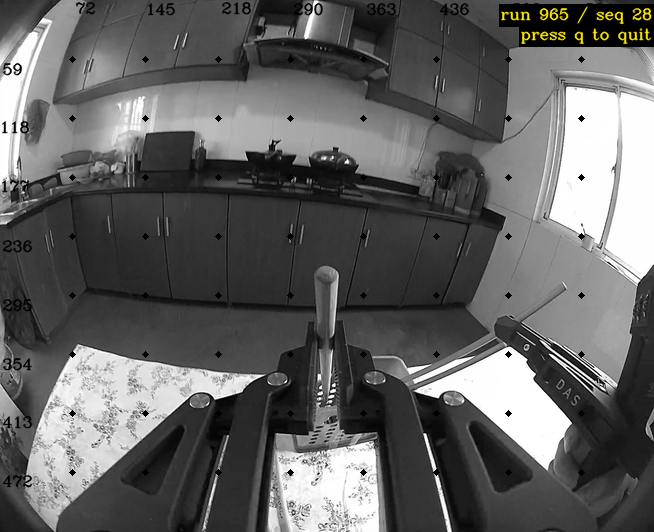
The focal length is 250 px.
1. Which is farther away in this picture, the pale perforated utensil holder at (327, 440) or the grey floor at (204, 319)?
The farther one is the grey floor.
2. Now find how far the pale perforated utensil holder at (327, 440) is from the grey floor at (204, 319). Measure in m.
The distance is about 1.31 m.
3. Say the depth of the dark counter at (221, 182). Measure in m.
1.25 m.
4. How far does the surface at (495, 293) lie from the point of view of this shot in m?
1.68 m, roughly.
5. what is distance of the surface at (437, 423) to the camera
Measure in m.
Close to 0.06 m.
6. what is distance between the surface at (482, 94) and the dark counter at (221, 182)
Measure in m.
Close to 1.97 m.
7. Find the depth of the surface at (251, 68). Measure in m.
I'd say 1.32 m.
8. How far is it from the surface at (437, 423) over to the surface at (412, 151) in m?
My estimate is 2.13 m.
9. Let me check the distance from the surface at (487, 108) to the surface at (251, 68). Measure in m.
Approximately 1.79 m.
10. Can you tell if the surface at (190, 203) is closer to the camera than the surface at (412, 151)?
Yes
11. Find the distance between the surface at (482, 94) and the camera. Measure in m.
The camera is 1.32 m from the surface at (482, 94).
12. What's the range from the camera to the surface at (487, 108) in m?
Looks like 1.38 m.
